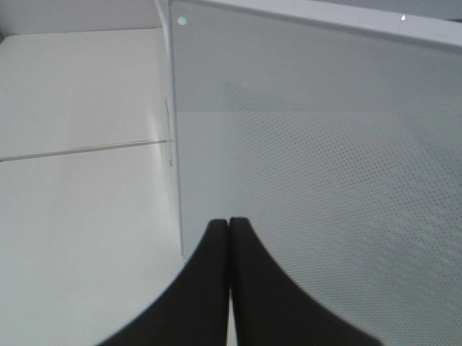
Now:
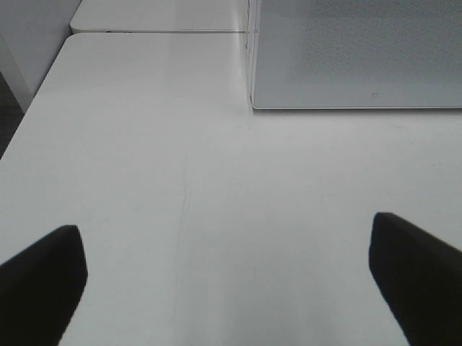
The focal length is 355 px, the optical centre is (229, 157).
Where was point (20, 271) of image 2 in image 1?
on the gripper
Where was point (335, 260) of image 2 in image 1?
out of view
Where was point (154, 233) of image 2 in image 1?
out of view
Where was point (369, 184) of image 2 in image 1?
out of view
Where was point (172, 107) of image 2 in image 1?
[61, 282]
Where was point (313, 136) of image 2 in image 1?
hidden
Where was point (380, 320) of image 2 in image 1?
out of view
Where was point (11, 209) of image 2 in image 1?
out of view
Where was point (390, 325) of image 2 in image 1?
out of view
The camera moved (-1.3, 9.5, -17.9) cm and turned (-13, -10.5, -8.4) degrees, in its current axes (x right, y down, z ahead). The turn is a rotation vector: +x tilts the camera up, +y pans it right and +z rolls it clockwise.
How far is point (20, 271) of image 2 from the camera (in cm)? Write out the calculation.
Match in image 1: it moves with the camera, so can't triangulate
Depth ≈ 8.8 cm
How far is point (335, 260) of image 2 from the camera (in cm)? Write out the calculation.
Match in image 1: out of view, so can't triangulate
Depth ≈ 38.7 cm
